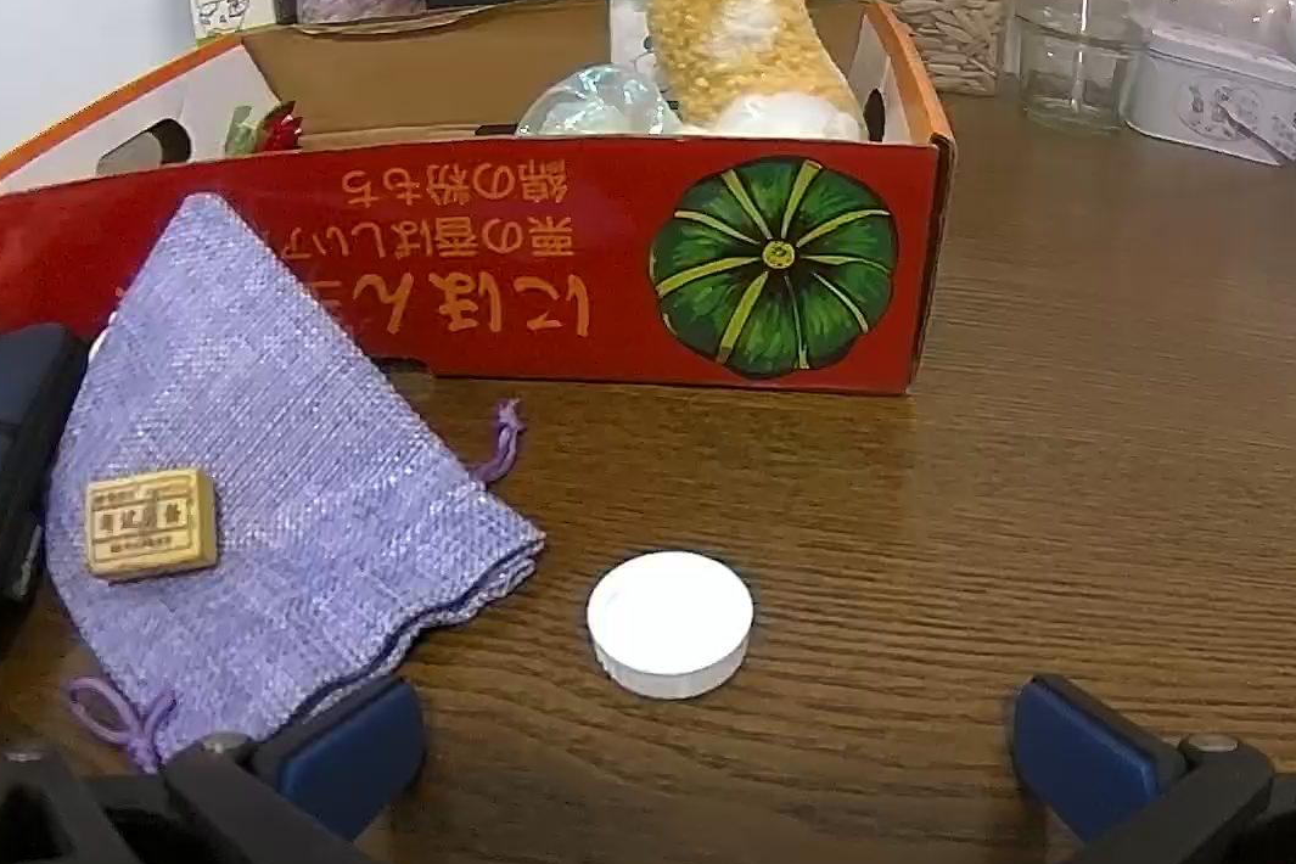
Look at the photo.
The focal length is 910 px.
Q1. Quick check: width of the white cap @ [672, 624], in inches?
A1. 1.2 inches

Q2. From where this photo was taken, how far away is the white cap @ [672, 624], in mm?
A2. 165 millimetres

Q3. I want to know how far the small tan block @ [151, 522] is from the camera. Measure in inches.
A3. 6.8 inches

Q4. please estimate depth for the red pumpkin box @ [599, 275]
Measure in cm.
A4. 22.0 centimetres

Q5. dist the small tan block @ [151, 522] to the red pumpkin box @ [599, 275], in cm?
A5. 12.3 centimetres

